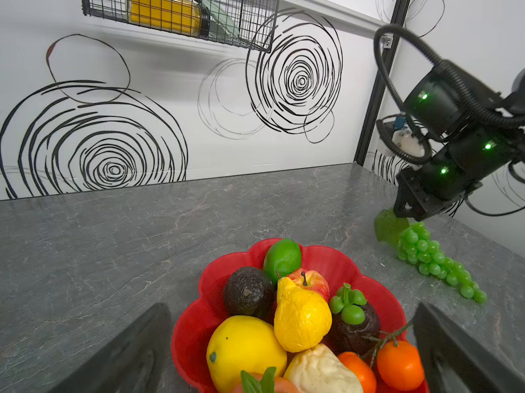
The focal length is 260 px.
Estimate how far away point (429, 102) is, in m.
0.30
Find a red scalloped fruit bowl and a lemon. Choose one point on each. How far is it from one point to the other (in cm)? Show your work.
Red scalloped fruit bowl: at (205, 312), depth ≈ 27.9 cm
Lemon: at (243, 347), depth ≈ 22.1 cm
Offset in the image plane ≈ 5.3 cm
Depth offset = 27.9 − 22.1 = 5.8 cm
Straight-line distance = √(offset in the image plane² + depth offset²) = √(5.3² + 5.8²) = 7.9 cm
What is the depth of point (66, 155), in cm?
50.5
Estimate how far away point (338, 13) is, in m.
0.69
